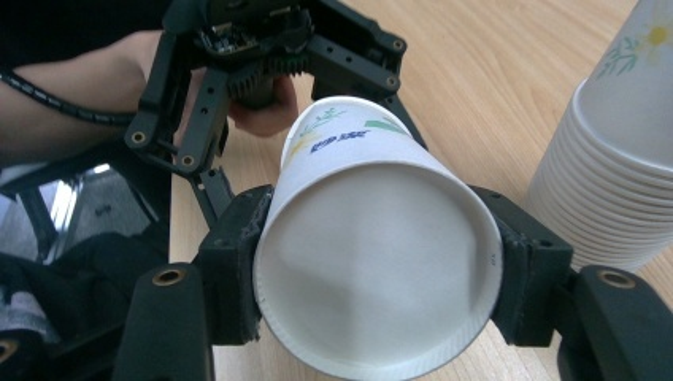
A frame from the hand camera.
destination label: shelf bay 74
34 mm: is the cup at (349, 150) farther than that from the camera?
yes

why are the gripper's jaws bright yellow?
they're not, they're black

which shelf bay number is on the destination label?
bay 74

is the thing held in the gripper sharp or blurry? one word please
sharp

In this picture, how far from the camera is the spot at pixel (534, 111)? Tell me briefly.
The depth is 292 mm.

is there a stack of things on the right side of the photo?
yes, there's a stack on the right.

